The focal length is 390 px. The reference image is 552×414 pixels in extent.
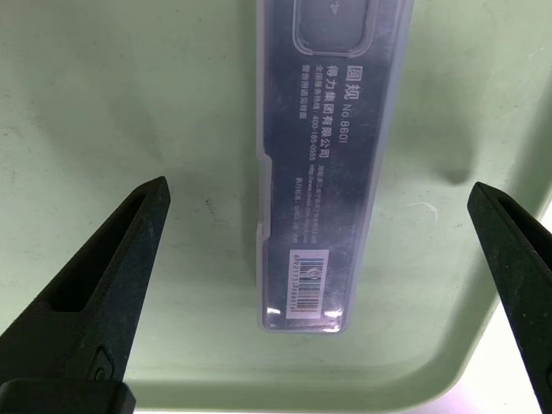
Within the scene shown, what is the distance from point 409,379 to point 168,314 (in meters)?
0.124

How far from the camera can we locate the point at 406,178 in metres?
0.130

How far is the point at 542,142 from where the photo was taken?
12.0 cm

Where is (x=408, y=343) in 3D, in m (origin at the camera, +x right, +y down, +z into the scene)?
(0.061, 0.063, 0.179)

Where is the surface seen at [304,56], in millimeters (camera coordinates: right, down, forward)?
(7, -37, 96)

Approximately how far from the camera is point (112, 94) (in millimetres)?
115

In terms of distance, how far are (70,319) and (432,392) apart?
175 mm

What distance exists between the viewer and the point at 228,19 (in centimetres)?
10.4

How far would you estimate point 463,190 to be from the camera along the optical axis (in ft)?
0.435

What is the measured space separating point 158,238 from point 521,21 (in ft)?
0.380

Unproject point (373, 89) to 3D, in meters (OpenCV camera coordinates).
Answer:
(0.025, -0.030, 0.100)

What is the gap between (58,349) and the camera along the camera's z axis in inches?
2.55

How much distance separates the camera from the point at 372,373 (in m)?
0.193

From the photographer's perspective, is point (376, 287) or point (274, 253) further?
point (376, 287)

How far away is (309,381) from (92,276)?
0.145 metres

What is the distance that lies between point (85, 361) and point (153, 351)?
12.5cm

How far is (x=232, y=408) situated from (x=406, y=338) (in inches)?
3.68

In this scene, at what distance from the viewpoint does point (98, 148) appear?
0.411 feet

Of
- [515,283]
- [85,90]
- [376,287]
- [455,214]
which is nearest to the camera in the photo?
[515,283]

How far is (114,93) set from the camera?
0.378ft

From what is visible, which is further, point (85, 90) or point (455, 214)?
point (455, 214)

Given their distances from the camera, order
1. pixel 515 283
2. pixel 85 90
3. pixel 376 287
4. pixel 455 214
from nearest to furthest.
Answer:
pixel 515 283
pixel 85 90
pixel 455 214
pixel 376 287

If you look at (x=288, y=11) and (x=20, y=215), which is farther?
(x=20, y=215)
